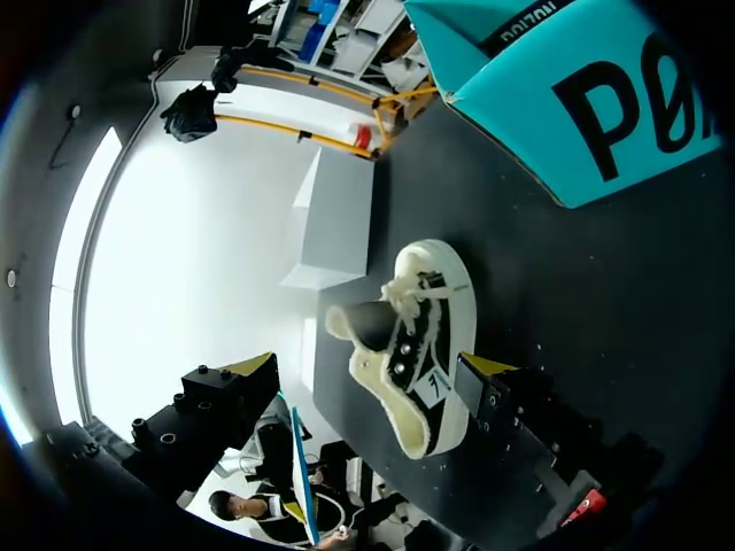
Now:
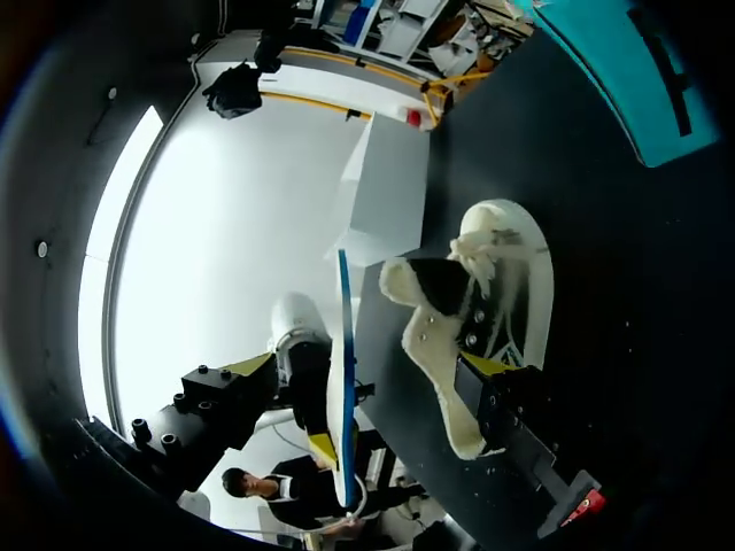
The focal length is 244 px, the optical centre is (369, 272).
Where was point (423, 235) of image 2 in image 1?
[368, 263]
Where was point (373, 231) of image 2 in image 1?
[322, 264]
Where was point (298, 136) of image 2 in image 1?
[251, 157]
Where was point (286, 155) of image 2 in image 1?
[240, 178]
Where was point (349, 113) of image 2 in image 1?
[301, 134]
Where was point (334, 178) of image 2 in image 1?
[287, 199]
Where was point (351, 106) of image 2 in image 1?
[303, 126]
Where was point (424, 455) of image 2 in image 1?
[389, 459]
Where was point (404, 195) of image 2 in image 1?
[350, 228]
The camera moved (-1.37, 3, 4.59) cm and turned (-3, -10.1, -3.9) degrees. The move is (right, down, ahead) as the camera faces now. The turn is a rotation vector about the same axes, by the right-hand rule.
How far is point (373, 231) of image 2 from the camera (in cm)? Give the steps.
Match in image 1: (322, 264)
Lens distortion: small
Corrected for the turn = (322, 264) rotated by (3, 10.1, 3.9) degrees = (367, 250)
Disparity in y = 250 − 231 = 19 px
Pixels from centre = 250 − 272 = -22 px
Depth = (focal length × move down − pixels from centre × move ahead) ÷ disparity = (244 × 3 − (-22) × 4.59) ÷ 19 = (732 − (-100.98)) ÷ 19 = 832.98 ÷ 19 = 43.8 cm
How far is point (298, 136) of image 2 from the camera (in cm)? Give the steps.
Match in image 1: (251, 157)
Lens distortion: too large to triangulate
Estimated depth ≈ 156.1 cm
